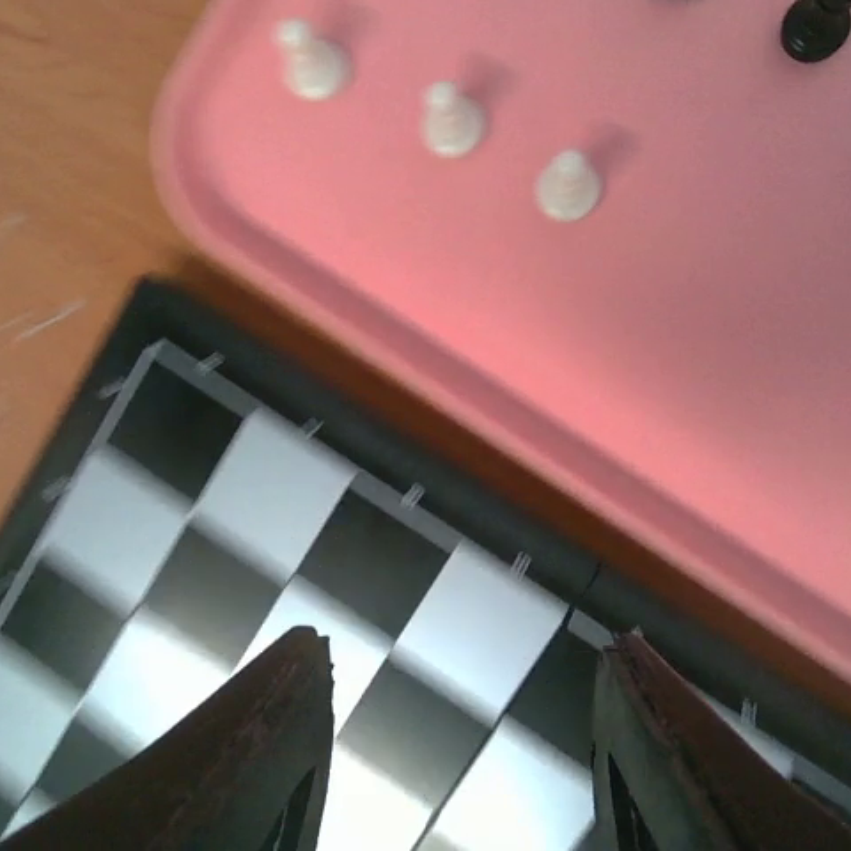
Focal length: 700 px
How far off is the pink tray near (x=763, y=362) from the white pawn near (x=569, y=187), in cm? Around 6.7 centimeters
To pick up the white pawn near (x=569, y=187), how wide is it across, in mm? Around 17 millimeters
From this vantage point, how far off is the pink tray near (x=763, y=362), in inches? Around 6.9 inches
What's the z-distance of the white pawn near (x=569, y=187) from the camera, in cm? Around 17.9 centimeters
